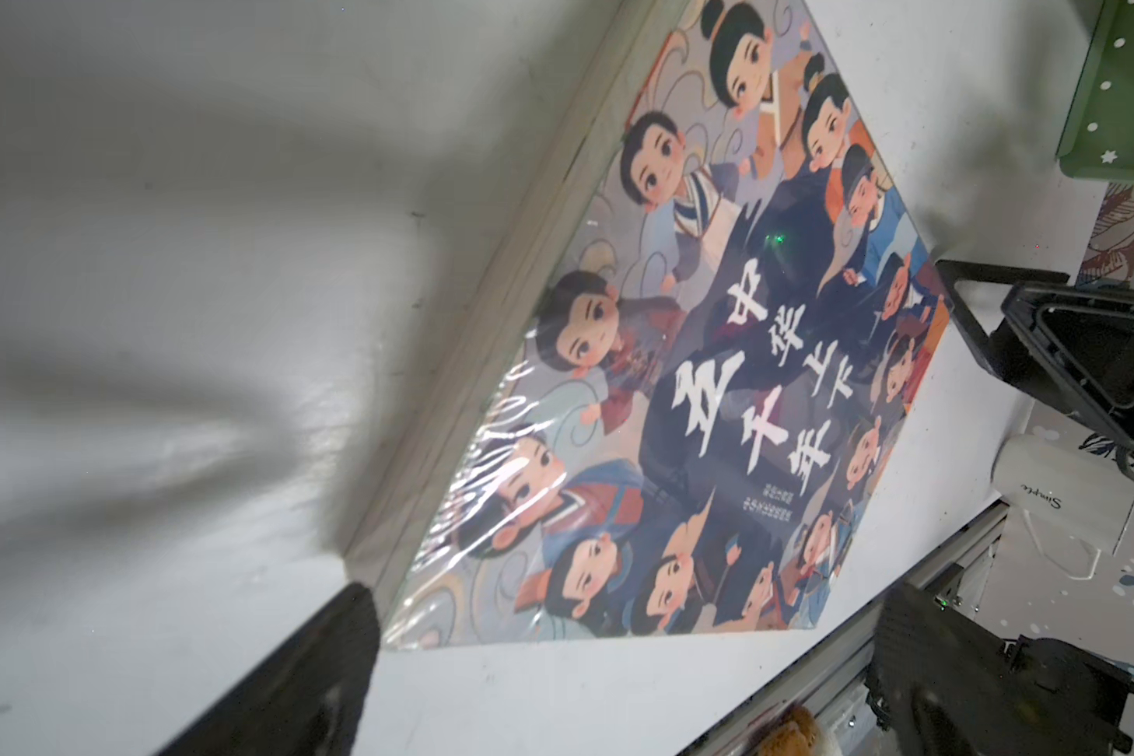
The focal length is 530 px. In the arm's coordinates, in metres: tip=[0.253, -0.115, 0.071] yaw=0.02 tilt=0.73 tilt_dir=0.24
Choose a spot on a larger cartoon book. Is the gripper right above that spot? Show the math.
Larger cartoon book: at (636, 473)
Going straight down, the gripper lands at: (518, 509)
Offset right in the image ≈ 0.036 m
Offset up in the image ≈ -0.008 m (measured in the arm's xy plane; from this camera angle, the point appears above the landing spot)
Image right, in the arm's axes = (cos(yaw), sin(yaw)) = (cos(0.02), sin(0.02)) = (1.000, 0.020)
Image up, in the arm's axes = (-sin(yaw), cos(yaw)) = (-0.020, 1.000)
Move = offset right × image right + offset up × image up = 0.036 × (1.000, 0.020) + (-0.008) × (-0.020, 1.000) = (0.036, -0.007) m
Goal = tip + move = (0.253, -0.115) + (0.036, -0.007) = (0.289, -0.122) m
Distance to move = √(0.036² + (-0.007)²) = 0.037 m
Lined up (within 0.02 m)? 0.037 ≥ 0.02, so no
